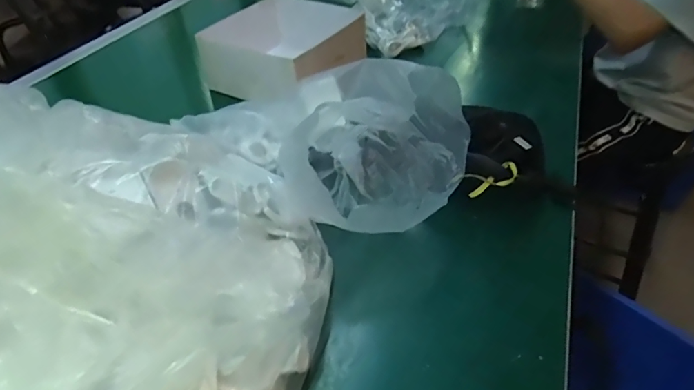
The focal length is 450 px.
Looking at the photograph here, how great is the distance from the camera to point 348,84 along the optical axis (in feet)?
1.845

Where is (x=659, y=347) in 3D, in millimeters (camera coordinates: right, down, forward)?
(658, 321, 943)

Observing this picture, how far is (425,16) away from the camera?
2.894ft

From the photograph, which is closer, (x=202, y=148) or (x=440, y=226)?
(x=202, y=148)

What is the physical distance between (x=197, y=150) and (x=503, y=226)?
36.4cm

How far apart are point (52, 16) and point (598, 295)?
2044mm

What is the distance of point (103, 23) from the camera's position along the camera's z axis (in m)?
1.774

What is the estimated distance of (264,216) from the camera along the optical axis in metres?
0.434

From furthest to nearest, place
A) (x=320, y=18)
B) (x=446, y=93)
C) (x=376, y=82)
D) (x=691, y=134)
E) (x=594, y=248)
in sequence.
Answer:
(x=594, y=248) → (x=691, y=134) → (x=320, y=18) → (x=376, y=82) → (x=446, y=93)

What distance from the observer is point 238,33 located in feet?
2.913

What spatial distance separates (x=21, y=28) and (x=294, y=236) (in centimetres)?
162.5

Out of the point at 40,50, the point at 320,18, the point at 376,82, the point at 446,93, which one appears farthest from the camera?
the point at 40,50

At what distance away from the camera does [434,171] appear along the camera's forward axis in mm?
487

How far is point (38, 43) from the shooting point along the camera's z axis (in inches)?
63.52

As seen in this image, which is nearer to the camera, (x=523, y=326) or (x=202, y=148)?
(x=202, y=148)

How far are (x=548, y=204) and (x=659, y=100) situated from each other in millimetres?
701

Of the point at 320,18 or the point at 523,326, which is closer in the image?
the point at 523,326

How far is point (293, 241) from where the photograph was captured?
0.439m

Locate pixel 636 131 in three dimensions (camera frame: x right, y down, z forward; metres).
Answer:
(0.676, -0.147, 1.047)

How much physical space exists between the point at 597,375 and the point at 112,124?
0.903 meters

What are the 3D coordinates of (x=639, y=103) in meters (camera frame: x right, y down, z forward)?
(0.668, -0.209, 1.022)

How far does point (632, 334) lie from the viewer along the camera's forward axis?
94.5 centimetres

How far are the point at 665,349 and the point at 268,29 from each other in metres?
1.047
